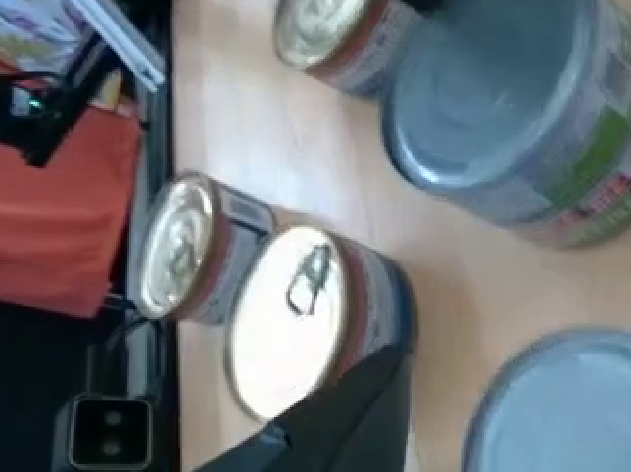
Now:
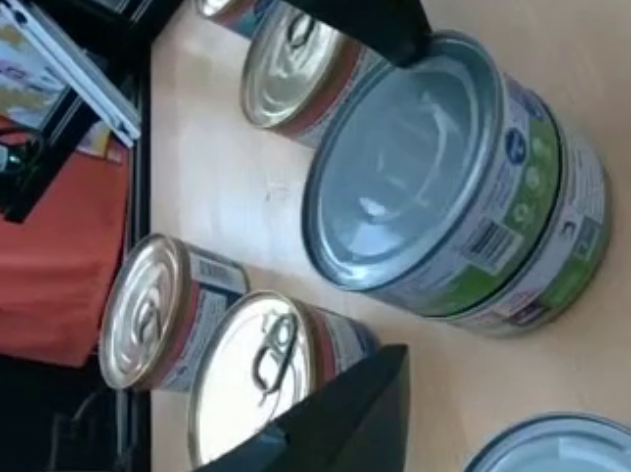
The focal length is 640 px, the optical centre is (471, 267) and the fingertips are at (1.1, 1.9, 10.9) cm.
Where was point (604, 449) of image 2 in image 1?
out of view
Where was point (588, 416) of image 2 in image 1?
[622, 330]
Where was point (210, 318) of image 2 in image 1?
[242, 253]
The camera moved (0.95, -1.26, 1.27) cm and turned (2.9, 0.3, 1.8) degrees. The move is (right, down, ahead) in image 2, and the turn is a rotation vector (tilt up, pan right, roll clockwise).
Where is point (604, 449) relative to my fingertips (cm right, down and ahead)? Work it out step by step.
Same point in image 1: out of view, so can't triangulate
Estimated depth ≈ 16.5 cm
Right of the camera = (x - centre x) × depth / focal length = (604 - 471) × 16.5 / 640 = 3.4 cm
Down from the camera = (y - centre y) × depth / focal length = (449 - 267) × 16.5 / 640 = 4.7 cm
Offset = (right, down, depth) - fingertips = (3.4, 4.7, 16.5) - (1.1, 1.9, 10.9) = (2.3, 2.8, 5.6) cm
Would closing now pinch that exact spot? no
